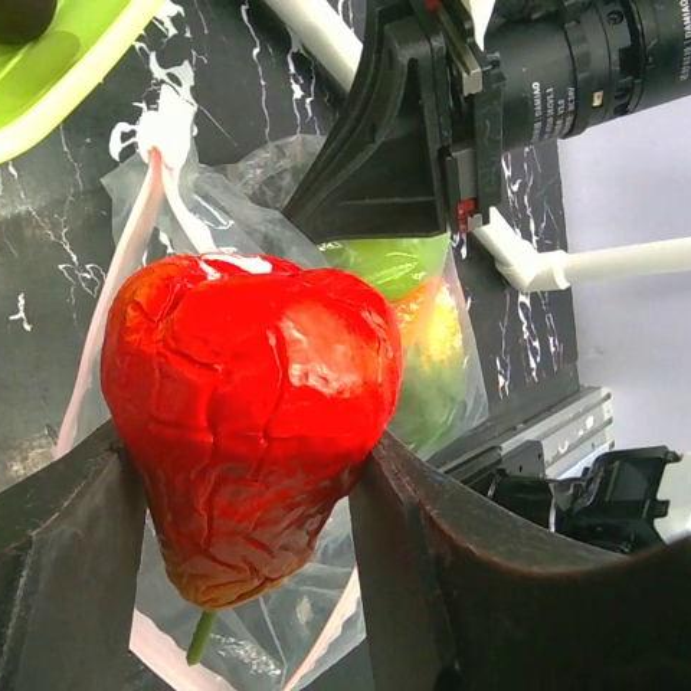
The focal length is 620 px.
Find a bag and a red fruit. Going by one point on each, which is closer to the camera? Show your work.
Bag: at (279, 639), depth ≈ 35.7 cm
Red fruit: at (249, 360), depth ≈ 10.3 cm
Depths: 10.3 < 35.7
Closer to the camera: red fruit
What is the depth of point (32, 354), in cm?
26.6
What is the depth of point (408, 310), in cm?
36.3
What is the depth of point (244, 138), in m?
0.351
